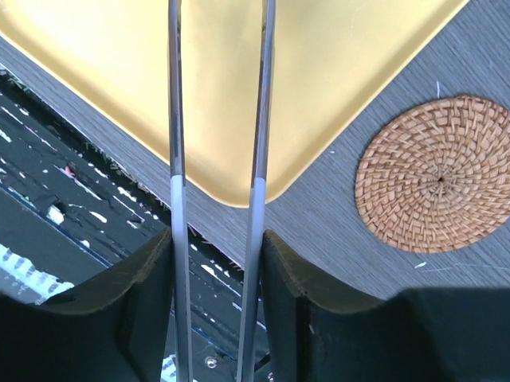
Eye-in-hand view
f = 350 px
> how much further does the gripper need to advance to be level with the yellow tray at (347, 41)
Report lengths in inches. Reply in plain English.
Ignoring sideways offset, the yellow tray at (347, 41) is ahead of the fingertips along the gripper's axis by 4.4 inches.
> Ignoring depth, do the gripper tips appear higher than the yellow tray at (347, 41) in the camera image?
No.
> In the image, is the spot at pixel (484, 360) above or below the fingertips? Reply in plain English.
The spot at pixel (484, 360) appears below the fingertips in the image.
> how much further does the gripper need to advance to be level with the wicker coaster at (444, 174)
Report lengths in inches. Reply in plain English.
Ignoring sideways offset, the wicker coaster at (444, 174) is ahead of the fingertips along the gripper's axis by 2.7 inches.
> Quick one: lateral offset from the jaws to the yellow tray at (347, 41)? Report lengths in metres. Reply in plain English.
To line the gripper up with the yellow tray at (347, 41), it needs to move 0.075 metres right.
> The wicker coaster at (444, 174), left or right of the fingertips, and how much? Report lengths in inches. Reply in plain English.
The off-center distance of the wicker coaster at (444, 174) from the gripper centerline is 5.7 inches right.
